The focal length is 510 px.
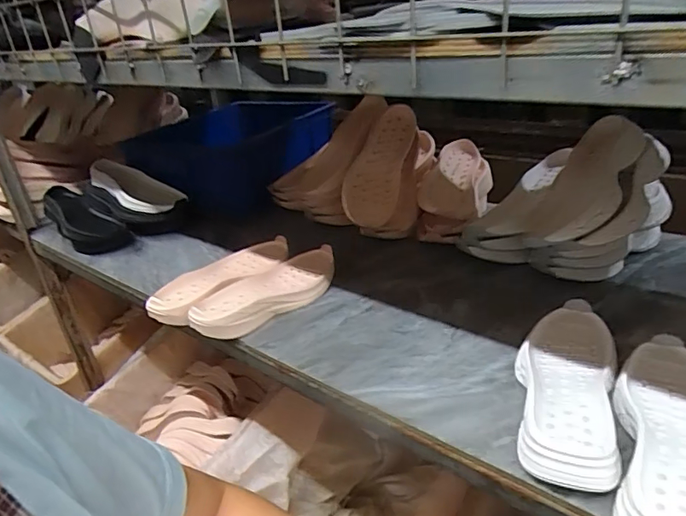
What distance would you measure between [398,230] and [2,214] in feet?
3.502

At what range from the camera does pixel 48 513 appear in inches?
8.23

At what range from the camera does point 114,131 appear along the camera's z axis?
191.4 cm

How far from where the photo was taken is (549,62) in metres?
0.318

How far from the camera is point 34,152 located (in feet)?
4.697

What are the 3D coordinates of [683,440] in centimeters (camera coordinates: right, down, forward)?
(32.5, 17.4, 48.5)

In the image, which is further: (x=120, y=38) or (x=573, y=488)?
(x=120, y=38)

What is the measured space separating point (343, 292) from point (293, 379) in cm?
19.7

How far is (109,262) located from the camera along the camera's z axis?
3.471 ft

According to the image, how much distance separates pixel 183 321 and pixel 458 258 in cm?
47.4

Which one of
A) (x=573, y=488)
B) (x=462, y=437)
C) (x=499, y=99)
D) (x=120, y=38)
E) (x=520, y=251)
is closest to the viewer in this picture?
(x=499, y=99)

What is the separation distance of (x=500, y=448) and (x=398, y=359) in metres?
0.187

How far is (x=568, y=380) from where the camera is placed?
0.572 meters

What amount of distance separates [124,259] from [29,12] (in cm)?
47.9

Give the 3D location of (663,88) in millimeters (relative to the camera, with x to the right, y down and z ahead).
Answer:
(176, -93, 280)

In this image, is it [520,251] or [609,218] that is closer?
[609,218]

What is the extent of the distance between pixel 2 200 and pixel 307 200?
0.852 m

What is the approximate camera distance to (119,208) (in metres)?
1.140

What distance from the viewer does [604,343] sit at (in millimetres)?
625

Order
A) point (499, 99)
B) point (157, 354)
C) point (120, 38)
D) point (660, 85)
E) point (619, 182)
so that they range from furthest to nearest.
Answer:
1. point (157, 354)
2. point (619, 182)
3. point (120, 38)
4. point (499, 99)
5. point (660, 85)

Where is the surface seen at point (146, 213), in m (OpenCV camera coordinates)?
(-0.430, -0.098, 1.109)

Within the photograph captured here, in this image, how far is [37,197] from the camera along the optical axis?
1.368 m

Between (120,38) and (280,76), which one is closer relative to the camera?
(280,76)
